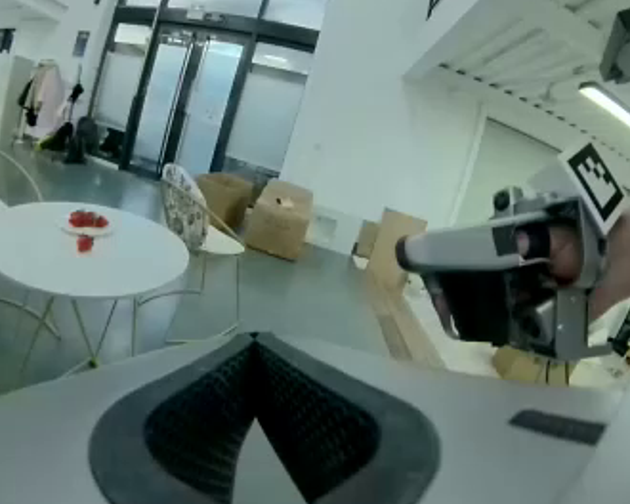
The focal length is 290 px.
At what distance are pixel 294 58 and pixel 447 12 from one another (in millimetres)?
2184

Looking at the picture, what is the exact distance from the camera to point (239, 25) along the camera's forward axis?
10.507ft

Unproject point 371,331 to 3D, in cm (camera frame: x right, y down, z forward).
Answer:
(44.3, 61.8, 231.4)

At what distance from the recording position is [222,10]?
3124 mm

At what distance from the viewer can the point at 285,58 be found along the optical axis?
3.44 m

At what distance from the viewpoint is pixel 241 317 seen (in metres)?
1.79

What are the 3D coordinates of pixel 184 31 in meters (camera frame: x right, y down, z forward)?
(-1.833, -3.253, 3.177)

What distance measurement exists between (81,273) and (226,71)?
405.5cm

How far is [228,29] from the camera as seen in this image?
3.22m

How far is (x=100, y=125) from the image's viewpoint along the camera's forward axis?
11.626 ft

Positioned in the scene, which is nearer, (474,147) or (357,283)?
(357,283)

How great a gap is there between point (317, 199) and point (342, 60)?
1.85 meters

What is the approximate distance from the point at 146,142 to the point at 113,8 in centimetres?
246.8

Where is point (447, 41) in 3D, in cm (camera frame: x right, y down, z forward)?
(130.1, -181.6, 215.5)

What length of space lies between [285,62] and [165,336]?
3.76 m

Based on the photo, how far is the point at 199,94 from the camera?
11.516 ft

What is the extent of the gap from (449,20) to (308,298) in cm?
265.1

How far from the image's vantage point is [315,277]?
2.86 meters

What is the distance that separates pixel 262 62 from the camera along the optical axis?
3.44 meters

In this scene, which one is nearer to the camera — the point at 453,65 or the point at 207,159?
the point at 453,65
